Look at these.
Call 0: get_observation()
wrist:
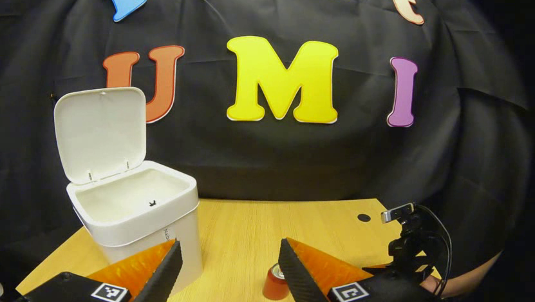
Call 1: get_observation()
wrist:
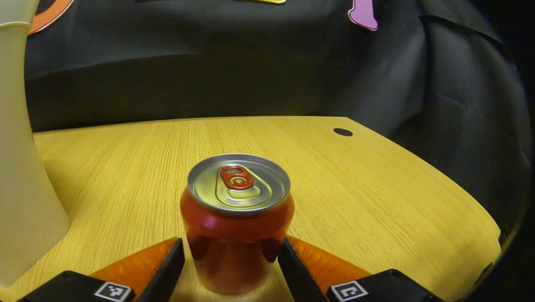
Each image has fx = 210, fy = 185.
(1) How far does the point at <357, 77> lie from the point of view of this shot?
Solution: Roughly 573mm
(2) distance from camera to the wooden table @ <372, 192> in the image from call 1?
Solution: Roughly 271mm
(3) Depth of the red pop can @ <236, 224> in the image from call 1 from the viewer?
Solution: Roughly 85mm
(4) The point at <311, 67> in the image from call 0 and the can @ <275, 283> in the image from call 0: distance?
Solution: Roughly 644mm
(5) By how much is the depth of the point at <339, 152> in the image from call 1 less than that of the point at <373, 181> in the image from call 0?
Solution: 365mm
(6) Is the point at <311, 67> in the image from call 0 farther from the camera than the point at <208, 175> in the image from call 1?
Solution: Yes
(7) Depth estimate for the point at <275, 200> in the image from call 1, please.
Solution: Roughly 92mm
